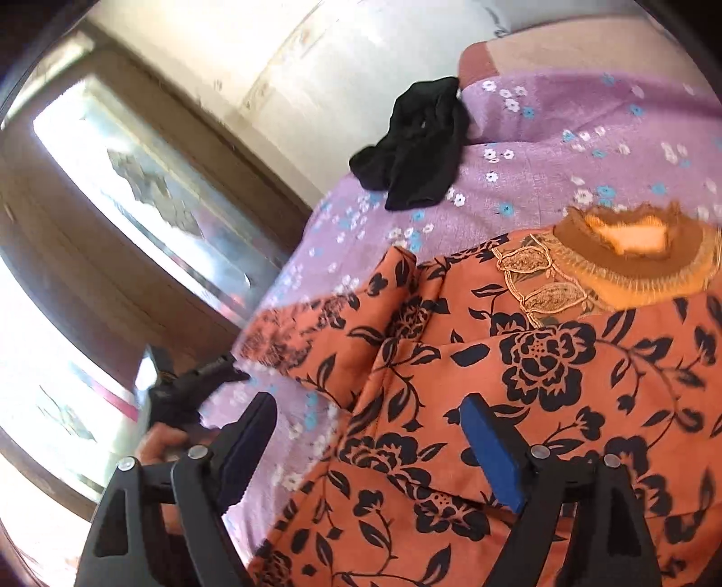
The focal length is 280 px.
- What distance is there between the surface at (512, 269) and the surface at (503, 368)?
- 101 mm
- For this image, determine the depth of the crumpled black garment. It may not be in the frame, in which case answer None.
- 419 mm
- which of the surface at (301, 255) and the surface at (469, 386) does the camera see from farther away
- The surface at (301, 255)
